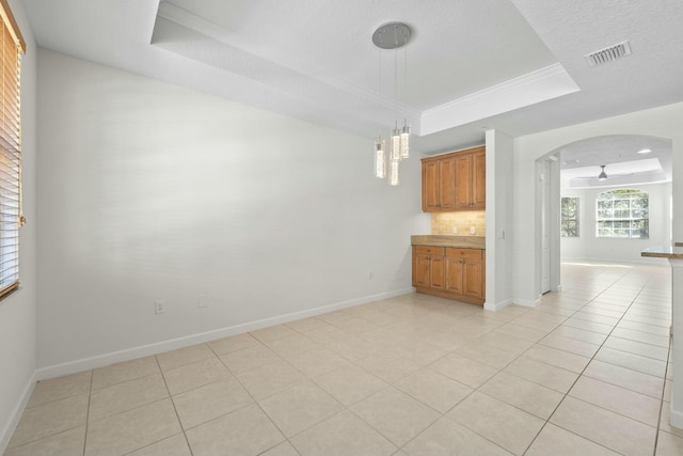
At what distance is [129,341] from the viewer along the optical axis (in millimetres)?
2750

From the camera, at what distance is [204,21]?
2.50 meters

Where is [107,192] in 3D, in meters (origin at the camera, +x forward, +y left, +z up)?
(2.65, 2.05, 0.31)

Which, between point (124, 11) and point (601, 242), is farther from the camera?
point (601, 242)

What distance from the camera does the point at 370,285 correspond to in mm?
4797

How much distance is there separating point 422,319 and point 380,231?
5.21ft

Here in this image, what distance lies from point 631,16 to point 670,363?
9.32 ft

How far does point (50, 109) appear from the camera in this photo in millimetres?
2420

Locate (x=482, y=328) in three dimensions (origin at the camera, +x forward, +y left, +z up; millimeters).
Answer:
(3559, -1667, -1182)

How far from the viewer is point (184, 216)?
3.03 m

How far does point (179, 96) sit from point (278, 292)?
7.79 feet

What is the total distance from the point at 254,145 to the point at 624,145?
7301 millimetres

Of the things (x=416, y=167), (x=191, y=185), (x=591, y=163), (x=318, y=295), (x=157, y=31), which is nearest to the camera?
(x=157, y=31)

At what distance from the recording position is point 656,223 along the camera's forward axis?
937 cm

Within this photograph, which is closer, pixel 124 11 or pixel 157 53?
pixel 124 11

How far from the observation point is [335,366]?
2627 mm

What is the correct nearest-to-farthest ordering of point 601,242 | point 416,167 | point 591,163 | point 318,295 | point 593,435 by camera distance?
1. point 593,435
2. point 318,295
3. point 416,167
4. point 591,163
5. point 601,242

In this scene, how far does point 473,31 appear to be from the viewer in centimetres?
259

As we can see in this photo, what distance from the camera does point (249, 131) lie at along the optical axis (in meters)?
3.47

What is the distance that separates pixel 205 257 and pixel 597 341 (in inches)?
165

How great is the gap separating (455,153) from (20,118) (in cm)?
507

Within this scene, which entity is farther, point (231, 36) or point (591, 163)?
point (591, 163)

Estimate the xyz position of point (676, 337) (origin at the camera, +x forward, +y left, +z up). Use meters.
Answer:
(1.85, -2.05, -0.67)
